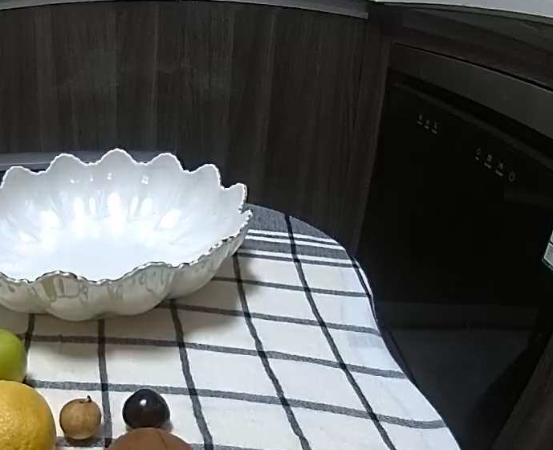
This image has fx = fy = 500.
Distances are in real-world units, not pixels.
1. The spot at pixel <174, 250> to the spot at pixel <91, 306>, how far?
~15.9 centimetres
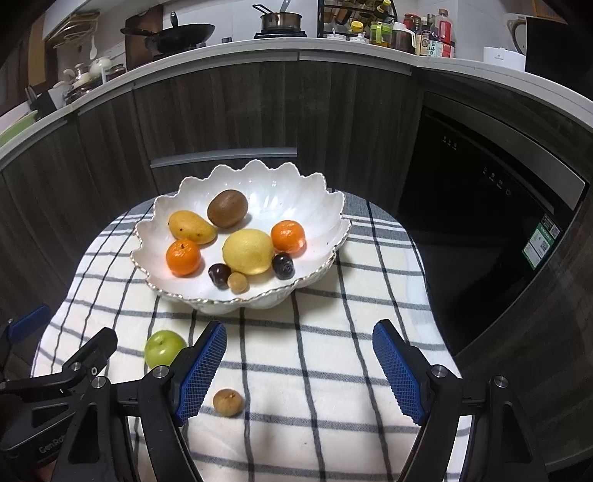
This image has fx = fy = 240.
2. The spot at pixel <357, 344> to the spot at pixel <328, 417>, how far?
~8.4 centimetres
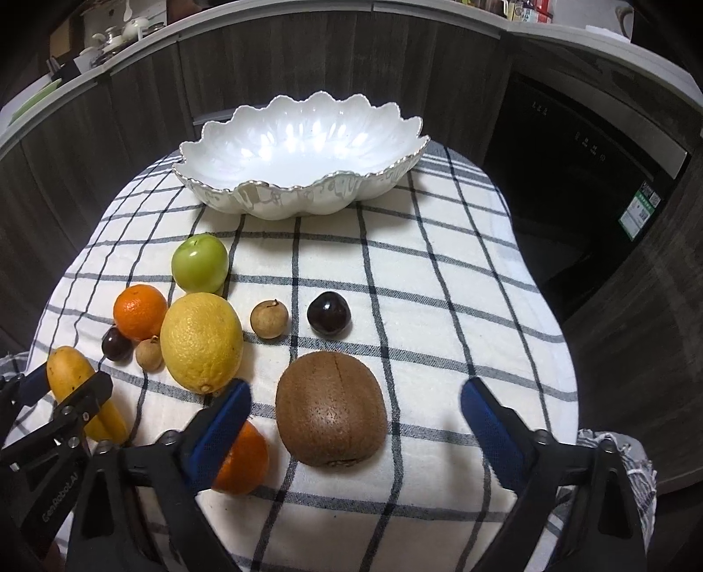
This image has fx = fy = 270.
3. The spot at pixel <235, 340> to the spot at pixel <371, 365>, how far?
~8.8 centimetres
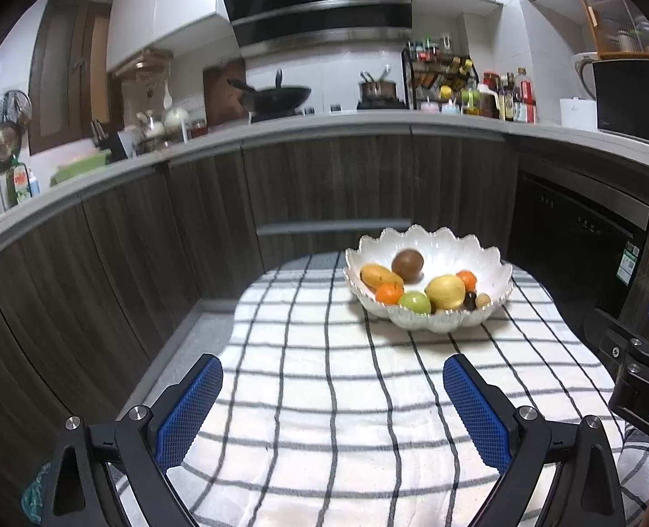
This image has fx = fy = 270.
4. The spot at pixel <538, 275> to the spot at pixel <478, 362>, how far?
~62.7 centimetres
